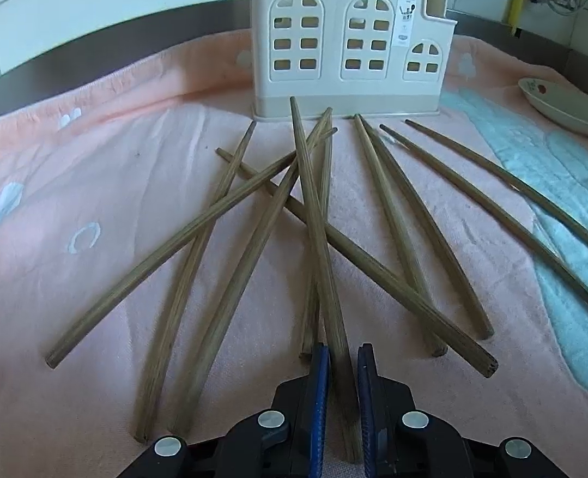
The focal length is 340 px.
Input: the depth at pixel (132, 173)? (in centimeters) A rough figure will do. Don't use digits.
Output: Twenty-four centimetres
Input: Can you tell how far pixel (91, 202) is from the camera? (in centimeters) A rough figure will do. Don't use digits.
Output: Twenty-two centimetres
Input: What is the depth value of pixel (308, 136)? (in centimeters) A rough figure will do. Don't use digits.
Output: Twenty-seven centimetres
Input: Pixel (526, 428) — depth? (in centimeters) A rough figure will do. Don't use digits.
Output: Nine centimetres
